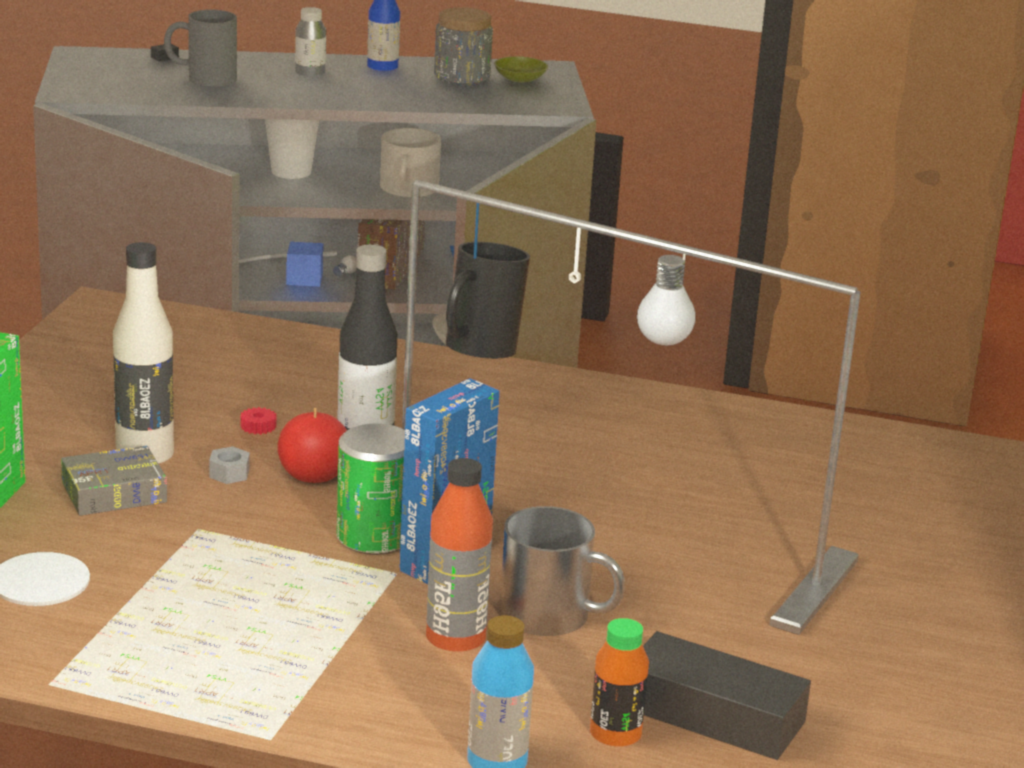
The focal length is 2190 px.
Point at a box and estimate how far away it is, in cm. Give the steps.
Position in the image: (113, 480)
Opposite edges: (64, 487), (163, 473)
Size in pixels = √((163 − 64)² + (487 − 473)²) = 100 px
Physical size ≈ 9.9 cm
Depth = focal length × physical size / size in pixels = 2190 × 9.9 / 100 = 216.8 cm
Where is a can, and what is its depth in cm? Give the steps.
Position in the image: (370, 488)
Opposite edges: (367, 553), (372, 424)
Size in pixels = √((372 − 367)² + (553 − 424)²) = 129 px
Physical size ≈ 12.5 cm
Depth = focal length × physical size / size in pixels = 2190 × 12.5 / 129 = 212.2 cm
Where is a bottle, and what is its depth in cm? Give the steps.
Position in the image: (620, 685)
Opposite edges: (614, 745), (626, 618)
Size in pixels = √((626 − 614)² + (745 − 618)²) = 128 px
Physical size ≈ 11.2 cm
Depth = focal length × physical size / size in pixels = 2190 × 11.2 / 128 = 191.6 cm
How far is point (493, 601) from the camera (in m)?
2.070
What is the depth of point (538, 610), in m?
2.009
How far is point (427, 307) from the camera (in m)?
3.295
